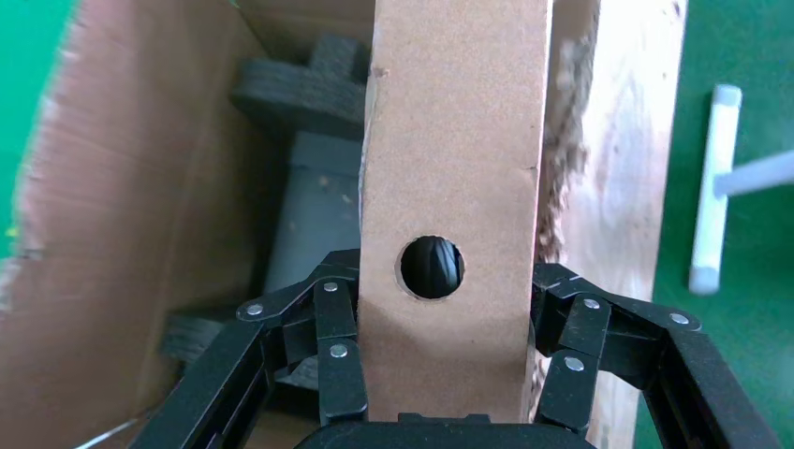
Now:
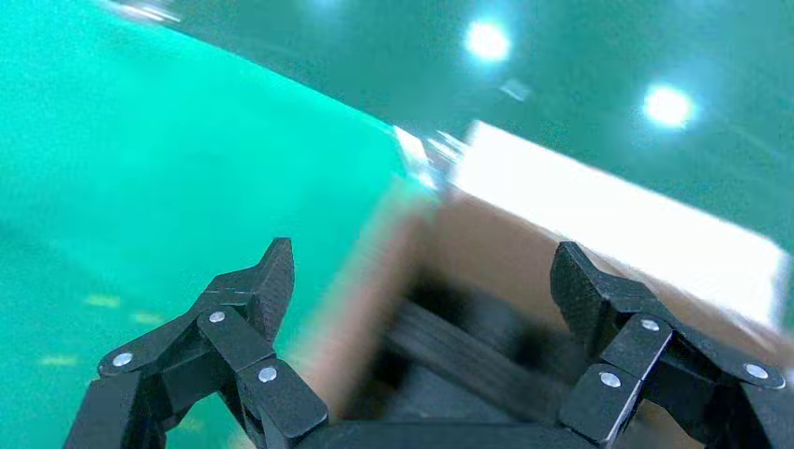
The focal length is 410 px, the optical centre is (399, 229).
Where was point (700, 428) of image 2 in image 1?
on the gripper
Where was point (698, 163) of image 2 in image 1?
out of view
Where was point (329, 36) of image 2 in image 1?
out of view
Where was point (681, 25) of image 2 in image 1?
out of view
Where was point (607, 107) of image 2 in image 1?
out of view
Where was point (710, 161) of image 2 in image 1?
out of view
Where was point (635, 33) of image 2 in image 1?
out of view
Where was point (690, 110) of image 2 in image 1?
out of view
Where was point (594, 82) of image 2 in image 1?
out of view
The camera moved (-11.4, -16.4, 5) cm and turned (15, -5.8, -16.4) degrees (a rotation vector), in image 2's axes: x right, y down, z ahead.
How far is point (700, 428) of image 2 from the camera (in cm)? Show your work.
Match in image 1: it moves with the camera, so can't triangulate
Depth by eye ≈ 9.4 cm
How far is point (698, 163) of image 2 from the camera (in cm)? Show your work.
Match in image 1: out of view, so can't triangulate
Depth by eye ≈ 45.2 cm
